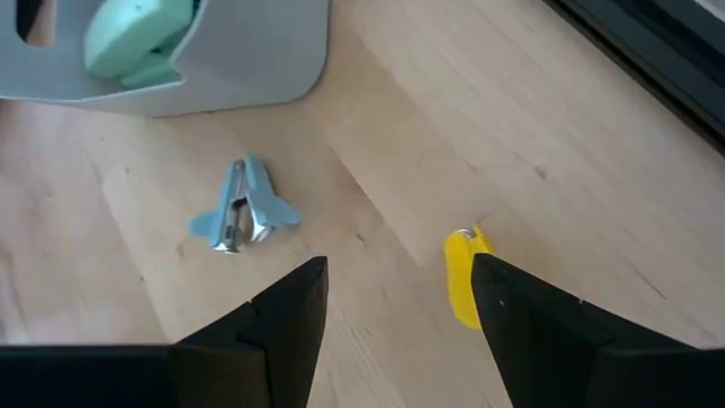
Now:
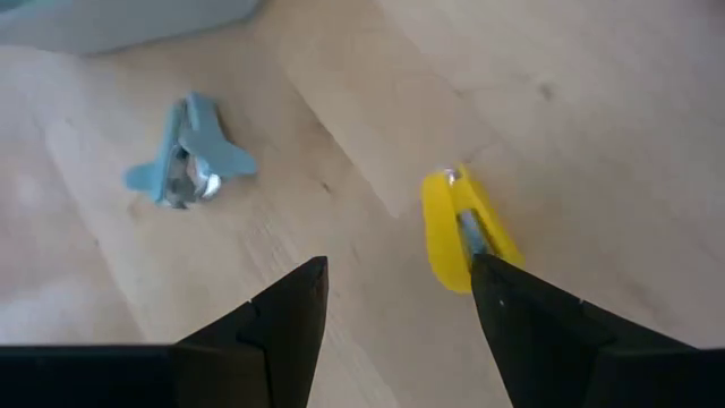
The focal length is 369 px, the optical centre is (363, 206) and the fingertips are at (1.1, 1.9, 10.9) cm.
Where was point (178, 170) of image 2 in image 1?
[232, 219]
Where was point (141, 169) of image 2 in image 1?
[204, 218]
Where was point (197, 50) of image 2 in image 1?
[254, 120]
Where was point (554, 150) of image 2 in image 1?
[548, 217]
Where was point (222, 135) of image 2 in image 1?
[272, 191]
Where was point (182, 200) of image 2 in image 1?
[234, 244]
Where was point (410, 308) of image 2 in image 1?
[431, 343]
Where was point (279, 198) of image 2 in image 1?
[317, 246]
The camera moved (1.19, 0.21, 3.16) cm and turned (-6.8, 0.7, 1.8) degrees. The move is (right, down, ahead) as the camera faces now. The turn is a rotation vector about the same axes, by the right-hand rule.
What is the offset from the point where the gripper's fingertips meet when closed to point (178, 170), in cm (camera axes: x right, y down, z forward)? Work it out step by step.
Match in image 1: (232, 219)
Lens distortion: small
Corrected for the turn = (232, 219) rotated by (6.8, -0.7, -1.8) degrees = (226, 179)
Disparity in x = 226 − 178 = 48 px
Pixels from centre = 226 − 363 = -137 px
Depth = (focal length × move right − pixels from centre × move ahead) / disparity = (369 × 1.19 − (-137) × 3.16) / 48 = (439.11 − (-432.92)) / 48 = 872.03 / 48 = 18.2 cm
Right of the camera = (x − centre x) × depth / focal length = (178 − 363) × 18.2 / 369 = -9.1 cm
Down from the camera = (y − centre y) × depth / focal length = (170 − 206) × 18.2 / 369 = -1.8 cm
Offset = (right, down, depth) − fingertips = (-9.1, -1.8, 18.2) − (1.1, 1.9, 10.9) = (-10.2, -3.7, 7.3) cm
If I closed now, would that point be between the fingertips? no
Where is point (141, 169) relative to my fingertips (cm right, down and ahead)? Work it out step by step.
Match in image 1: (204, 218)
Lens distortion: small
Corrected for the turn = (204, 218) rotated by (6.8, -0.7, -1.8) degrees = (198, 179)
Disparity in x = 198 − 141 = 57 px
Pixels from centre = 198 − 363 = -165 px
Depth = (focal length × move right − pixels from centre × move ahead) / disparity = (369 × 1.19 − (-165) × 3.16) / 57 = (439.11 − (-521.4)) / 57 = 960.51 / 57 = 16.9 cm
Right of the camera ≈ -10.4 cm
Down from the camera ≈ -1.7 cm
Offset = (right, down, depth) − fingertips = (-10.4, -1.7, 16.9) − (1.1, 1.9, 10.9) = (-11.5, -3.6, 6.0) cm
If I closed now, would that point be between the fingertips? no
